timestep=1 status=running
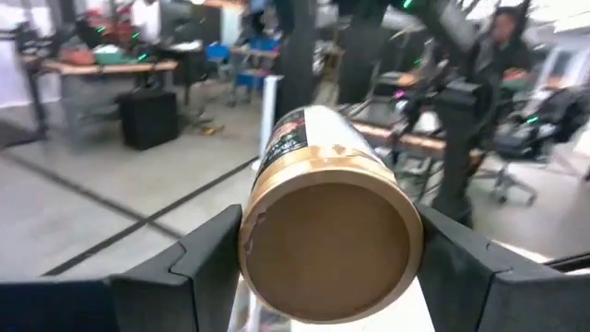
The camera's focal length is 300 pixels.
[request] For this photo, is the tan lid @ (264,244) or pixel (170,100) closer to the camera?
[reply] The closer one is the tan lid @ (264,244).
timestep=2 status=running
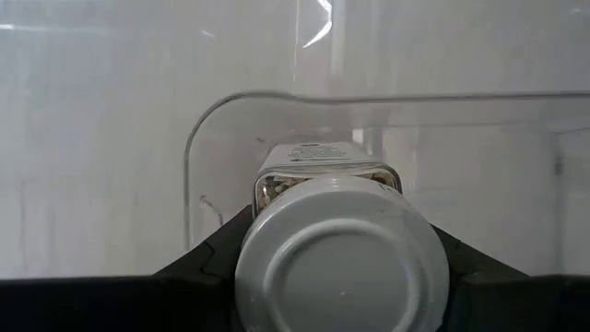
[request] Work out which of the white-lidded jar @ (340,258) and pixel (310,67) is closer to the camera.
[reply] The white-lidded jar @ (340,258) is nearer the lens.
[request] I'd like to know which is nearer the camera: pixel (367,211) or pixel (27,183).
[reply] Pixel (367,211) is closest.
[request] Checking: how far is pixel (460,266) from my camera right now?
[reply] The camera is 0.06 m from pixel (460,266).
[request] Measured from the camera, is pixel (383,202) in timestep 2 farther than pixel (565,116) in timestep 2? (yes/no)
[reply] No.
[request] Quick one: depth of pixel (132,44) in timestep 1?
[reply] About 3.69 m.
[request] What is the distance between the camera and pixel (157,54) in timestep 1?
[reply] The depth is 3.79 m.
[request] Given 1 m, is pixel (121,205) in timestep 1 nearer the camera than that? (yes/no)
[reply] No.
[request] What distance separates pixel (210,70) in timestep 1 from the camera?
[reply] 5.55 m, roughly.
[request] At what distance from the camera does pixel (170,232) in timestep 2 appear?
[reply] About 0.24 m from the camera.
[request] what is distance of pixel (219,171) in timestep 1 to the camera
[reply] Somewhere near 3.12 m.
